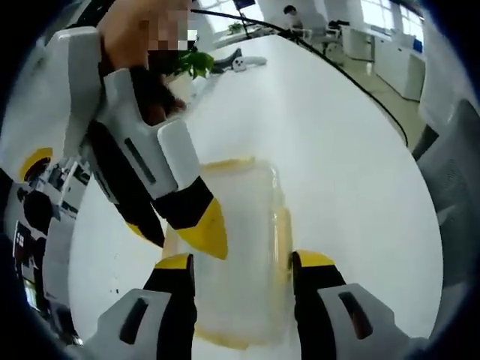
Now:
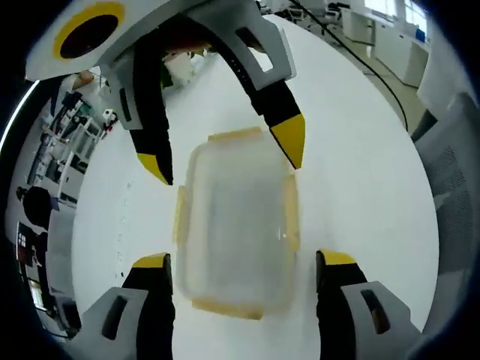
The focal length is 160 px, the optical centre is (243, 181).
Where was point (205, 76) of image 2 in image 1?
[205, 99]
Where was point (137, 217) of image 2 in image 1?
[133, 237]
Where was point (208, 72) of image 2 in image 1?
[208, 95]
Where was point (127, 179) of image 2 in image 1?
hidden
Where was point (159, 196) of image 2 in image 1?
hidden
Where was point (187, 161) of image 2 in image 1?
hidden
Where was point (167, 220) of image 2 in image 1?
hidden
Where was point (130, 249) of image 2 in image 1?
[125, 267]
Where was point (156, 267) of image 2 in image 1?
on the gripper
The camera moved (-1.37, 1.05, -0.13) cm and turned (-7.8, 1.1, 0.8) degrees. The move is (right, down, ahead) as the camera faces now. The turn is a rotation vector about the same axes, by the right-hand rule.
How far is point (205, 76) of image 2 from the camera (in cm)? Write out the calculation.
Same point in image 1: (205, 99)
Lens distortion: too large to triangulate
Estimated depth ≈ 41.3 cm
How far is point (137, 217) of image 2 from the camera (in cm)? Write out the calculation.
Same point in image 1: (133, 237)
Lens distortion: too large to triangulate
Estimated depth ≈ 26.1 cm
